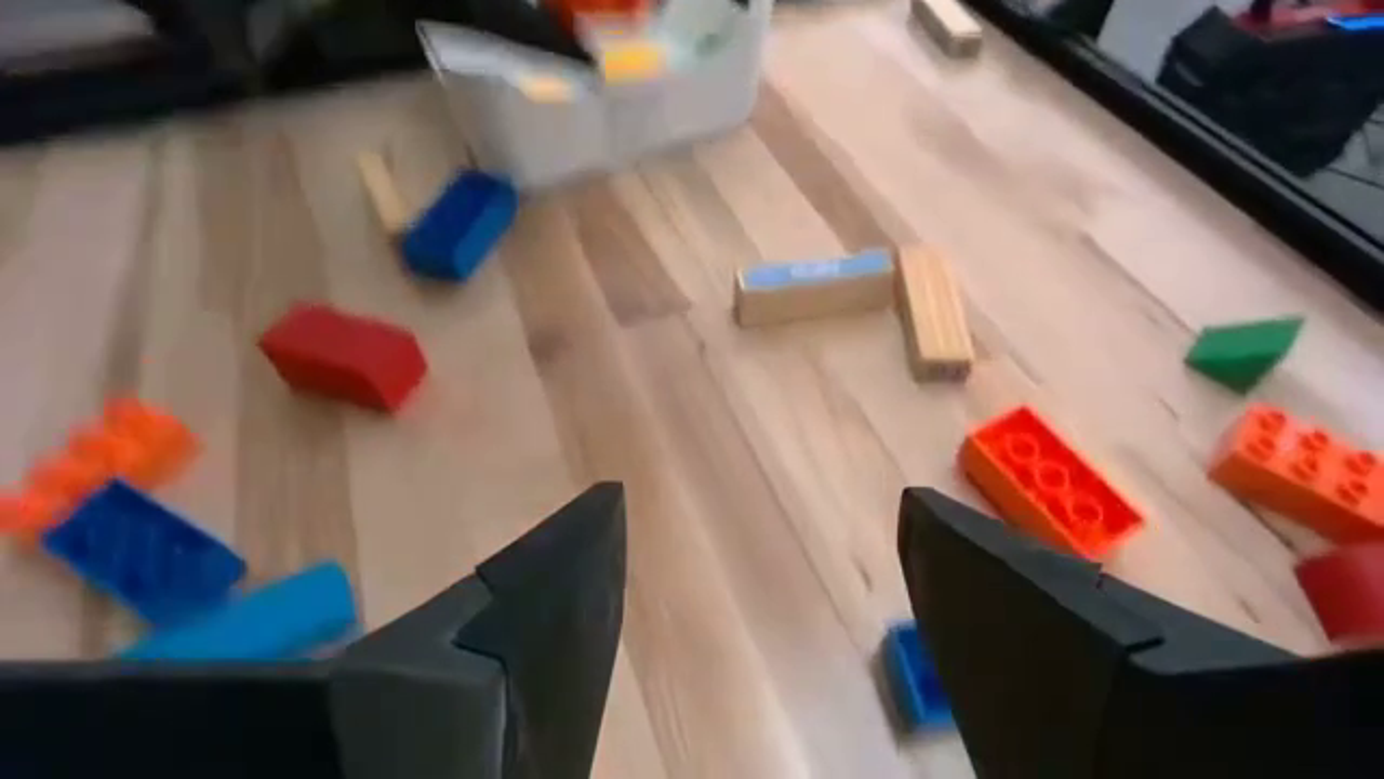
If the blue brick at pixel column 165, row 570 were moved halfway toward the tan wooden block at pixel column 930, row 299, would it then be right of the tan wooden block at pixel column 930, row 299 in the camera's view?
no
If the camera were pointing due south, would the red block at pixel column 349, row 358 be east or west of the tan wooden block at pixel column 930, row 299?
east
